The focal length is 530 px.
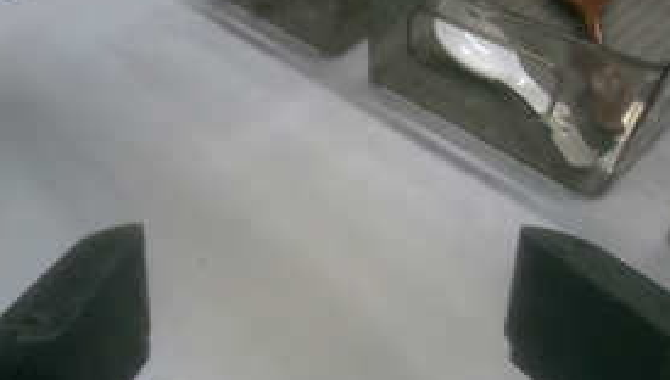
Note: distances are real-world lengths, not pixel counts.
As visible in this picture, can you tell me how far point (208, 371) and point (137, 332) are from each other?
5.42 inches

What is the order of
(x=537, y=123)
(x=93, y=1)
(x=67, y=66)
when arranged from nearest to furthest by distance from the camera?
(x=537, y=123) < (x=67, y=66) < (x=93, y=1)

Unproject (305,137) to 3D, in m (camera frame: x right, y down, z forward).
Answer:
(-0.017, -0.030, 0.307)

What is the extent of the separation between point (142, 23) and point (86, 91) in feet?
0.273

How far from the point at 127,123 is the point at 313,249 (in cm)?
15.5

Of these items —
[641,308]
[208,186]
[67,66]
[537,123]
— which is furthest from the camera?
[67,66]

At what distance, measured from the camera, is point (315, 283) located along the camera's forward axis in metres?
0.241

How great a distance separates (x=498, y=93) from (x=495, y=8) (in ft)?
0.140

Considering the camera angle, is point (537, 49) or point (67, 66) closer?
point (537, 49)

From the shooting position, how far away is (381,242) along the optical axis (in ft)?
0.839

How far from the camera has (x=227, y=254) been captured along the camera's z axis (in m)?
0.254

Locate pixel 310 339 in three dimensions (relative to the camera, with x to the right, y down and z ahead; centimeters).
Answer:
(-1.1, 6.4, 22.3)

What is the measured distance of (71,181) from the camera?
0.957 feet

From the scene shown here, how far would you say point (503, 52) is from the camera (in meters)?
0.257

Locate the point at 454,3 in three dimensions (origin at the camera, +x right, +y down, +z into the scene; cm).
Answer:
(5.4, -8.6, 25.6)

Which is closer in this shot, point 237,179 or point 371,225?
point 371,225

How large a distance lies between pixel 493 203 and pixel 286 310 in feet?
0.377

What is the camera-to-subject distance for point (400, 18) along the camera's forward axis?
288 millimetres

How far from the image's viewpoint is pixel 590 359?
0.273 feet

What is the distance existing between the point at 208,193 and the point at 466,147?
0.141m

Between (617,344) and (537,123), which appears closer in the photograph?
(617,344)

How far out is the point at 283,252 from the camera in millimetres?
254

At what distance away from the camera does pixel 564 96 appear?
0.795ft
